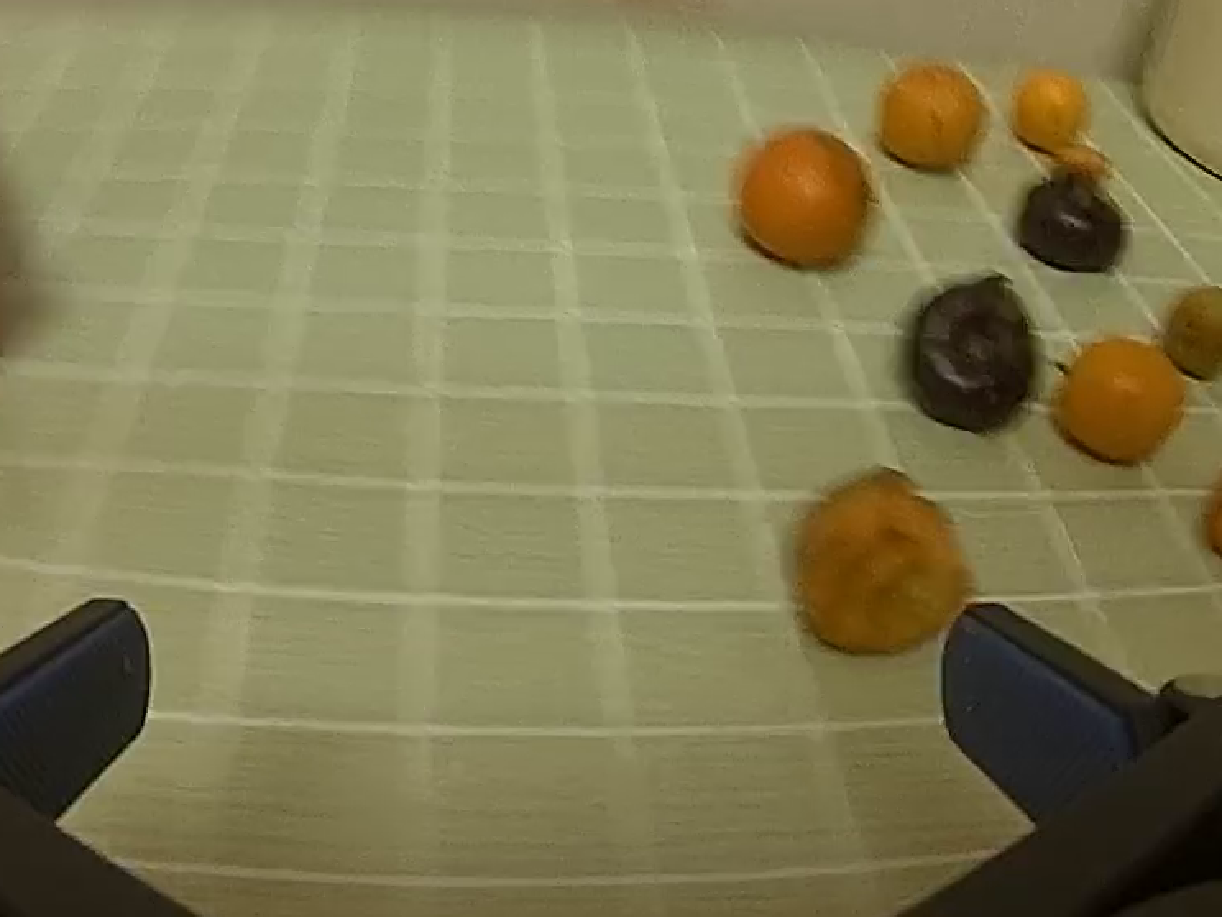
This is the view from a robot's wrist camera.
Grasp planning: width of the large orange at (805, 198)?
about 1.5 inches
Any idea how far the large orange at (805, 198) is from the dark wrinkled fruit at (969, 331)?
about 2.6 inches
